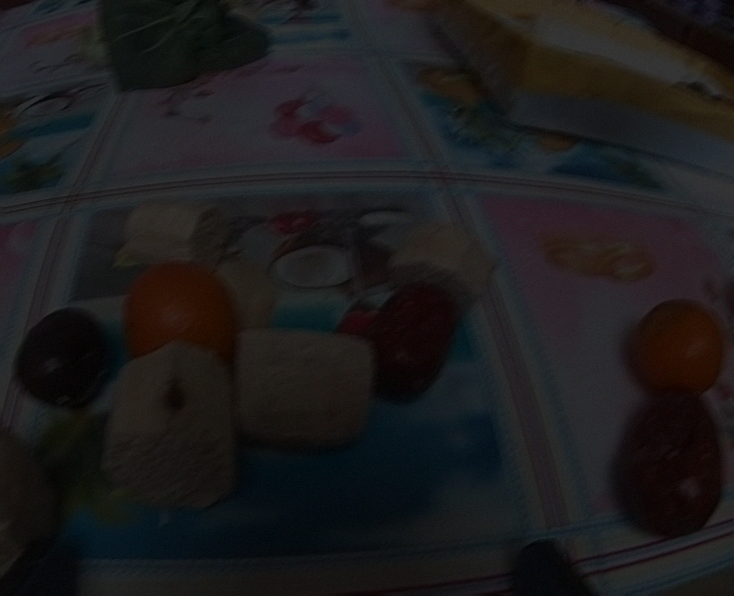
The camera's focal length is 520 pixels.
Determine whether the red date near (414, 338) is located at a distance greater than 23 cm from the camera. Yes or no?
No
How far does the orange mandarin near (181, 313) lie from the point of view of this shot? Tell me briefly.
11.2 cm or so.
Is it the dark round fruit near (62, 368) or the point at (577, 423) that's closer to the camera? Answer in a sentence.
The dark round fruit near (62, 368) is nearer the lens.
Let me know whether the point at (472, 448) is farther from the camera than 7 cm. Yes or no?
Yes
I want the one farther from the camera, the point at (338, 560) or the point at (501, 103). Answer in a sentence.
The point at (501, 103) lies farther out.
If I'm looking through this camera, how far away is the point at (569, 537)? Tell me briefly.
Depth: 11.5 cm.
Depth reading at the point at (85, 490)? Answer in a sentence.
It's roughly 10.8 cm from the lens.
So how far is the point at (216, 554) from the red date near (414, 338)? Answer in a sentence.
My estimate is 7.0 cm.
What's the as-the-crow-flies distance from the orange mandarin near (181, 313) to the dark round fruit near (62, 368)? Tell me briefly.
Around 3.6 cm, point to point.
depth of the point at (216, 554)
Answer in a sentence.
I'd say 10.3 cm.
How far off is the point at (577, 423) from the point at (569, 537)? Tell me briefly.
Around 3.5 cm.
